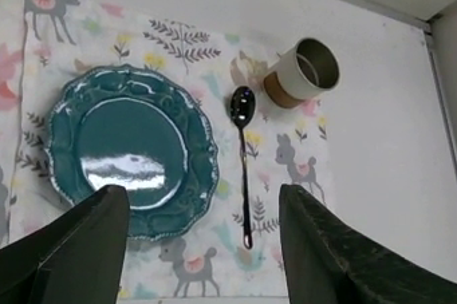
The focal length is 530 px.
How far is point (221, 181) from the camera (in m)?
0.641
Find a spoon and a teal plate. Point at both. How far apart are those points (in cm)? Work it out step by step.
Spoon: pixel (241, 105), depth ≈ 68.1 cm
Teal plate: pixel (129, 129), depth ≈ 59.3 cm
Gap across the image ≈ 13.4 cm
Depth gap = 68.1 - 59.3 = 8.8 cm
Straight-line distance = √(gap across the image² + depth gap²) = √(13.4² + 8.8²) = 16.0 cm
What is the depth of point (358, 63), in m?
0.865
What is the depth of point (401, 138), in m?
0.857
